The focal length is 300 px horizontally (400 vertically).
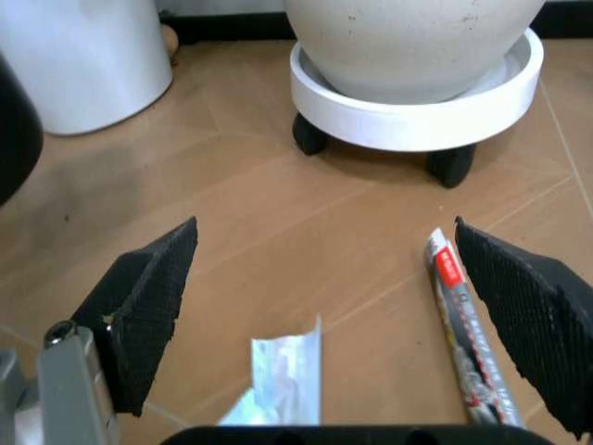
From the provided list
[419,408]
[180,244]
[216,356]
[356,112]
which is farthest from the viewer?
[356,112]

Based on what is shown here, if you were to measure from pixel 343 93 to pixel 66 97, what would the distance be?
619mm

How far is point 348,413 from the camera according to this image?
28.2 cm

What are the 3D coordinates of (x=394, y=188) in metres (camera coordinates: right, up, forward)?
(0.155, 0.042, 0.462)

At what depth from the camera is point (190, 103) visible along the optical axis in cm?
74.8

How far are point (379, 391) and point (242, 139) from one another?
0.44m

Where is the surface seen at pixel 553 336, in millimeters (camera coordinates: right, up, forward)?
(68, -22, 78)

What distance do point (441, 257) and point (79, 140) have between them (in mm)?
785

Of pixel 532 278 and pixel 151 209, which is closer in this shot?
pixel 532 278

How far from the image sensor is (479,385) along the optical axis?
0.26 m

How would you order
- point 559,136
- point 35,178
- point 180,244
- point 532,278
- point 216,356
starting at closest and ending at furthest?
point 532,278
point 180,244
point 216,356
point 559,136
point 35,178

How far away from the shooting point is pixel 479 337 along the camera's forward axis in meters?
0.27

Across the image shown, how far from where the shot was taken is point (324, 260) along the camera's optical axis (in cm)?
39.4

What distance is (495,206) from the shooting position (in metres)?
0.42

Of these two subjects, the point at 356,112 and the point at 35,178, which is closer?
the point at 356,112

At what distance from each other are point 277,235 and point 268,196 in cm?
7.4

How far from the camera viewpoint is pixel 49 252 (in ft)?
1.55

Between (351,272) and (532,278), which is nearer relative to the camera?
(532,278)

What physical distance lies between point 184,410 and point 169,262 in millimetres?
254

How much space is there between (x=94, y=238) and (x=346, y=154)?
43.4 centimetres

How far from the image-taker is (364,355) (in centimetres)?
31.3

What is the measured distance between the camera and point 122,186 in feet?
1.83

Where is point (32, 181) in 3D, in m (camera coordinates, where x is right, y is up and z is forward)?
(-0.541, 0.068, 0.612)
